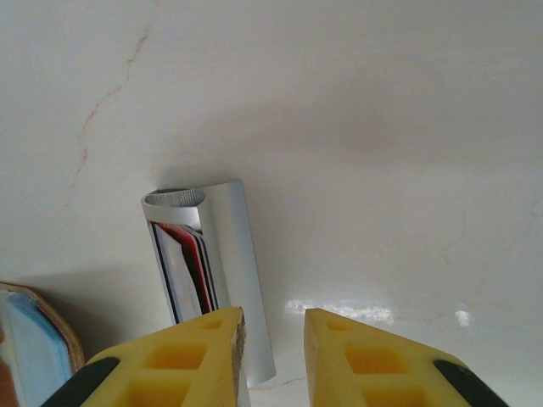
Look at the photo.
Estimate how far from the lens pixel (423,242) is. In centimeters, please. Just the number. 14.0
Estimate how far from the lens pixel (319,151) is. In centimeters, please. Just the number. 13.9
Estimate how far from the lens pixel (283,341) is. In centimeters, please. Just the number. 16.8
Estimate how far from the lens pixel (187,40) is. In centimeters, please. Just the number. 13.8
